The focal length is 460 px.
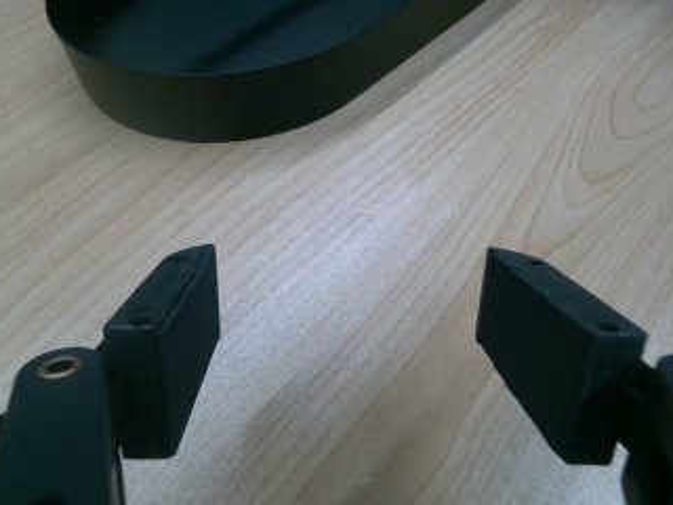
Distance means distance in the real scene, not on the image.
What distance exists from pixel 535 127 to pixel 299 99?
94 mm

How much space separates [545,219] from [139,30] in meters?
0.205

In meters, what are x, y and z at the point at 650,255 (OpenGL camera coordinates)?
(0.100, -0.001, -0.152)

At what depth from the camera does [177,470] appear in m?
0.113

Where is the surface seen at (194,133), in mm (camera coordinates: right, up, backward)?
(-56, 47, -176)

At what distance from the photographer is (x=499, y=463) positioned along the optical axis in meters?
0.116

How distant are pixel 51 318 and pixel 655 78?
25.3 cm

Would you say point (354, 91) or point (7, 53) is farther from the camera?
point (7, 53)

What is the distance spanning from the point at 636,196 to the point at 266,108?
5.36 inches

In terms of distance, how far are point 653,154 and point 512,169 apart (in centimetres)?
5.4

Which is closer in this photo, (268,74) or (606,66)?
(268,74)

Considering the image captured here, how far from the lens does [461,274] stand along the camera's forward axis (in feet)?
0.482

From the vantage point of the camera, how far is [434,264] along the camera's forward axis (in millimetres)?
149

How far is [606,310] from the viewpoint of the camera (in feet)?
0.246

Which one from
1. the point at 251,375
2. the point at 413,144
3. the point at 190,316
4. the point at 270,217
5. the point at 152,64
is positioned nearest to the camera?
the point at 190,316

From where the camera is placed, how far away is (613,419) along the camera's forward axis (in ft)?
0.237

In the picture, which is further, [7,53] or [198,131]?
[7,53]

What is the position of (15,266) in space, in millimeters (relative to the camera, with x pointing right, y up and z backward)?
(-108, -5, -146)

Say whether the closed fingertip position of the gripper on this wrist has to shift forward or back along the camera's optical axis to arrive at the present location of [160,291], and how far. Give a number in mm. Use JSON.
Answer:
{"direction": "back", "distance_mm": 38}

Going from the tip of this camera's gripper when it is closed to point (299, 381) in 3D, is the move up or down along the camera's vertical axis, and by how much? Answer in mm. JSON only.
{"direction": "down", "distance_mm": 28}

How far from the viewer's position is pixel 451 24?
22.5 centimetres

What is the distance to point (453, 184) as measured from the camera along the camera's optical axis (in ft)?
0.554

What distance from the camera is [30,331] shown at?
13.3 centimetres

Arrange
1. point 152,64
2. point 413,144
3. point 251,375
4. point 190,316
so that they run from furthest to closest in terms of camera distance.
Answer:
point 152,64 → point 413,144 → point 251,375 → point 190,316

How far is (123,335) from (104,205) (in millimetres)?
114

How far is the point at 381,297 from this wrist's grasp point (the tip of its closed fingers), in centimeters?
3.1

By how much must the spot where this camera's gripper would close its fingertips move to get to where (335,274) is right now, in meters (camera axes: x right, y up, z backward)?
(-0.002, 0.001, -0.032)
